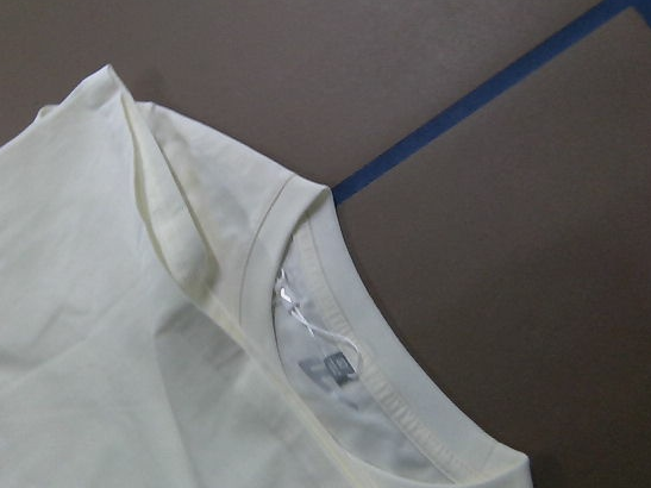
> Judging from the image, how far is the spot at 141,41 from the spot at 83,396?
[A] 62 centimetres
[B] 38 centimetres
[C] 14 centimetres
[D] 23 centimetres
[D] 23 centimetres
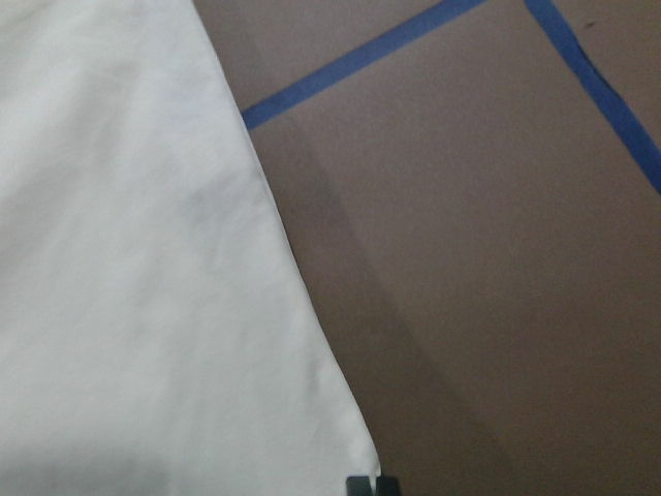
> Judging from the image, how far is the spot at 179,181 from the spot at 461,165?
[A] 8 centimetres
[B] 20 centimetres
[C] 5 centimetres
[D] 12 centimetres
[D] 12 centimetres
